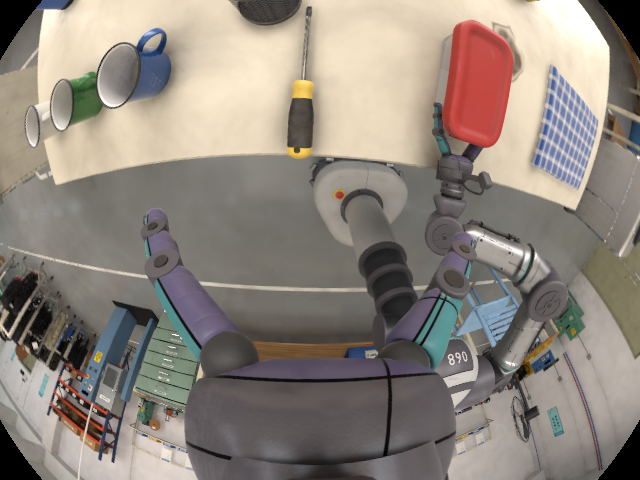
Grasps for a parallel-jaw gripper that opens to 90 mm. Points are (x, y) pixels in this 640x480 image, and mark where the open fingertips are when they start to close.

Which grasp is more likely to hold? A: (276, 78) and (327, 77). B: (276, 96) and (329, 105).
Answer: B

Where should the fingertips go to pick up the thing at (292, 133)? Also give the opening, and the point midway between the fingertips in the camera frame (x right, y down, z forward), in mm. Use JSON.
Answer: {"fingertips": [[281, 117], [321, 119]], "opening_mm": 53, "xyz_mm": [-24, -159, 257]}

